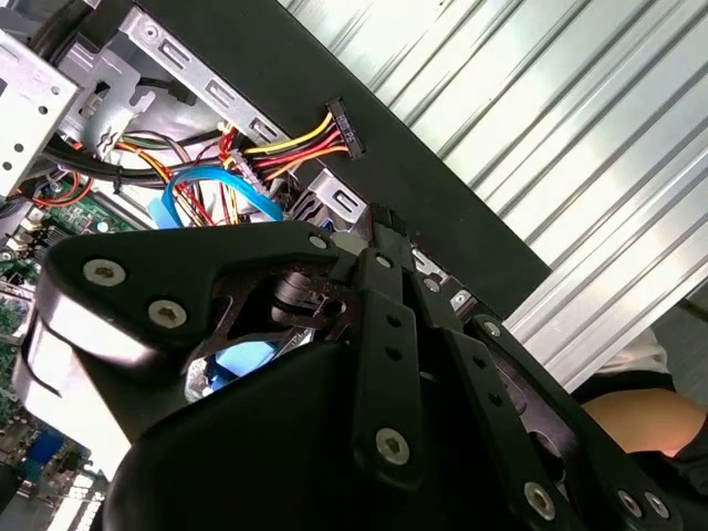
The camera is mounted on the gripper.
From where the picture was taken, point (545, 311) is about 439 millimeters away.
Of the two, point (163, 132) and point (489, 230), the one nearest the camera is point (489, 230).
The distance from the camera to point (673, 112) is 379 millimeters.
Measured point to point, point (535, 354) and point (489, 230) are 300 millimeters apart.
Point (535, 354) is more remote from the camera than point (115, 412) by 391 millimeters.
